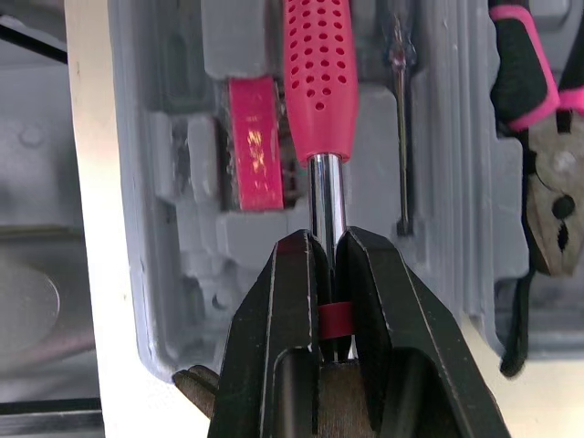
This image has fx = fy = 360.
the hammer located at <321, 74> z-depth:
96 millimetres.
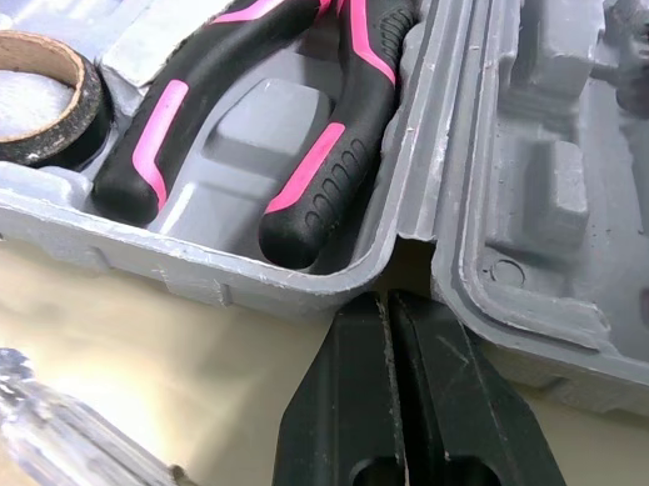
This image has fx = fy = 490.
pixel <256, 74> z-depth:
136 millimetres.
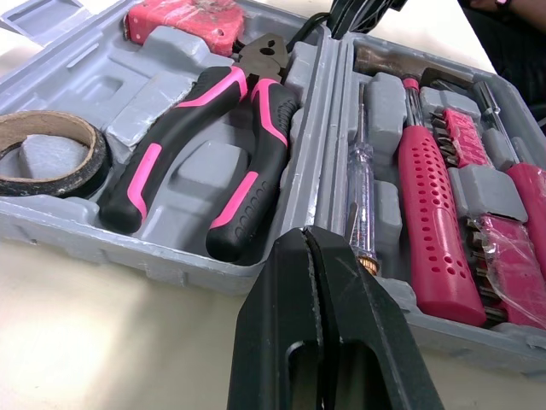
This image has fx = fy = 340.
the pliers located at <267, 128> z-depth:
136 millimetres.
